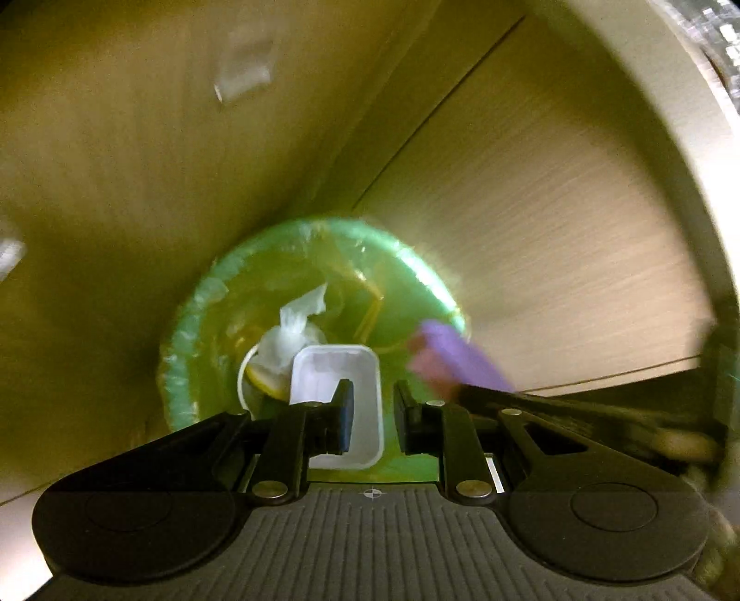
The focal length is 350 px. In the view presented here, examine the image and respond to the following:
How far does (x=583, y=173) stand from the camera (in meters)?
0.19

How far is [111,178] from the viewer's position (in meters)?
0.09

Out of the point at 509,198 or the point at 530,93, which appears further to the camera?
the point at 509,198

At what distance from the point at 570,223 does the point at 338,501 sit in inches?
9.70

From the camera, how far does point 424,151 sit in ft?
0.82

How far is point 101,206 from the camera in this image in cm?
9.1

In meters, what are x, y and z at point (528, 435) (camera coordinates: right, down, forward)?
(0.041, 0.034, 0.076)

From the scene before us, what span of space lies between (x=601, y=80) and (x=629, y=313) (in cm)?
19.5

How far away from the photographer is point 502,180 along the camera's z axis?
0.23 meters

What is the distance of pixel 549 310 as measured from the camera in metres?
0.29

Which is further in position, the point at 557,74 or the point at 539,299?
the point at 539,299

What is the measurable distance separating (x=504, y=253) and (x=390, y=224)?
0.378ft

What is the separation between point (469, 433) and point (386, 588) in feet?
0.17

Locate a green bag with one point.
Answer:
[194,361]

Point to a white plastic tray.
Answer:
[365, 370]

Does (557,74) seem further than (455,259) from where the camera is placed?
No

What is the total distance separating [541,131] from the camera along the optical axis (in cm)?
18.5

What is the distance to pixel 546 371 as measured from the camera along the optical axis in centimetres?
35.0

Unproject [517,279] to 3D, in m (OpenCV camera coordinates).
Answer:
(0.135, -0.022, 0.290)
